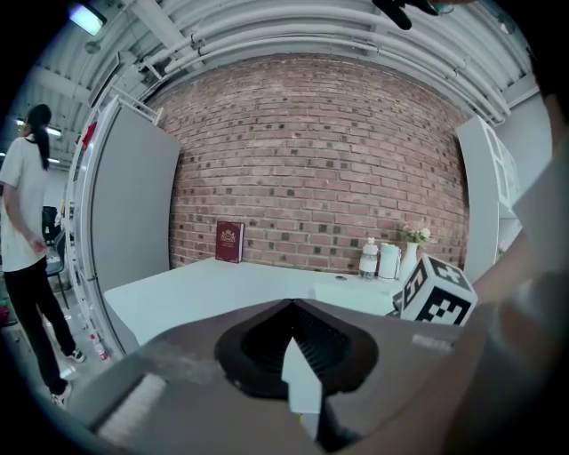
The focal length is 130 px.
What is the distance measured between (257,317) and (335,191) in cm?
69.7

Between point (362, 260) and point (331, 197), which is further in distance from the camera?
point (331, 197)

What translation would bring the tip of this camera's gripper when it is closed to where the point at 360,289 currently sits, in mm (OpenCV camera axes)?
(287, 187, 369)

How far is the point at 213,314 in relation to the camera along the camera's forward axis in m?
0.27

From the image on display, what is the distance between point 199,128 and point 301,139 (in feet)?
2.54

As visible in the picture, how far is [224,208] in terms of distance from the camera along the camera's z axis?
0.74 meters

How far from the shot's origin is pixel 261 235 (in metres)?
0.71

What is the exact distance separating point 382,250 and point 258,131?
943 millimetres

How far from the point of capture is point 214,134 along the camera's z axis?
0.73 meters

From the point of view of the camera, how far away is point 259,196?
2.330 ft

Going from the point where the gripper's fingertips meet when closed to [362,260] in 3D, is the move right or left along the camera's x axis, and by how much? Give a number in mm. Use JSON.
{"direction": "right", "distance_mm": 342}

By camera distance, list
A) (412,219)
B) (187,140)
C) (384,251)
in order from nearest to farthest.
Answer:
1. (384,251)
2. (412,219)
3. (187,140)

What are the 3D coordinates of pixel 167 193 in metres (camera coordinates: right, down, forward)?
(-0.780, -0.239, 0.685)

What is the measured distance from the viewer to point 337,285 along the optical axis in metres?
0.52

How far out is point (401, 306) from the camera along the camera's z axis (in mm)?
135

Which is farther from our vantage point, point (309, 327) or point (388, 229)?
point (388, 229)

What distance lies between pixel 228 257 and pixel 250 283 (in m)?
0.28

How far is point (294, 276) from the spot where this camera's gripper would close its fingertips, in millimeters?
503

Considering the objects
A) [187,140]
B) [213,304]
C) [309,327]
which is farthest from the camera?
[187,140]

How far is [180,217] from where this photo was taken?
0.78 m

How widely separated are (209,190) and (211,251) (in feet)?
1.25

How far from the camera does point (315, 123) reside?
0.66 m

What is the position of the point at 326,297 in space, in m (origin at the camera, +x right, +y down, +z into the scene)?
(0.134, 0.231, 0.422)

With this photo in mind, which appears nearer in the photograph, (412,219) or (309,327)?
(309,327)

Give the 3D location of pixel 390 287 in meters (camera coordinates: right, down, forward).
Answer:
(0.453, 0.254, 0.478)

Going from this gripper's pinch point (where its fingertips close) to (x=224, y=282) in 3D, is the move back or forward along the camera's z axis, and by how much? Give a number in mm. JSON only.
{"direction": "forward", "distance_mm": 346}

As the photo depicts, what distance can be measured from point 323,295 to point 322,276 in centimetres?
18.0
